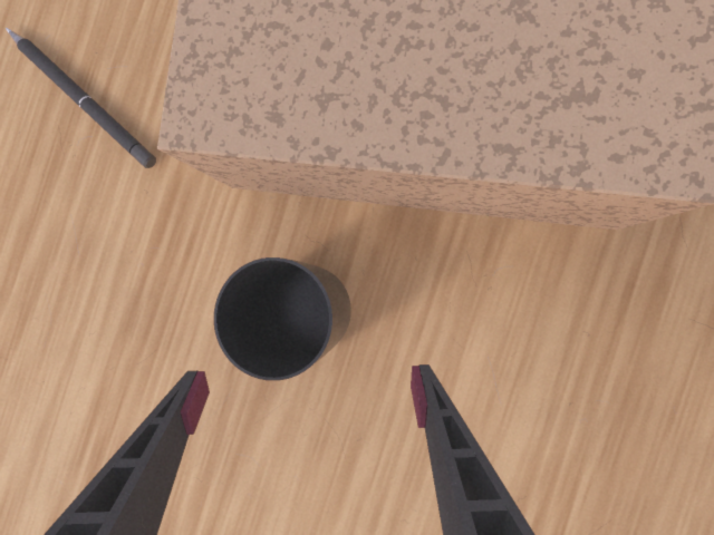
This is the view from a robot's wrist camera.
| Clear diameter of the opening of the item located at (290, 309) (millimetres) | 44mm |
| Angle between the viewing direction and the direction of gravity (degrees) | 8° |
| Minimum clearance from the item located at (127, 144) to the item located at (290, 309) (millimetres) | 89mm |
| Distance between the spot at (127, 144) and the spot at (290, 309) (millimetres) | 120mm |
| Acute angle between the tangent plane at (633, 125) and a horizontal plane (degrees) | 0° |
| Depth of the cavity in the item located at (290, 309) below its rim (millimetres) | 47mm |
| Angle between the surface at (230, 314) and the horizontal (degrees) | 90° |
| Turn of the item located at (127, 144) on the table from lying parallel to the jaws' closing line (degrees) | 43° |
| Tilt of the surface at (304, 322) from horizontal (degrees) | 0° |
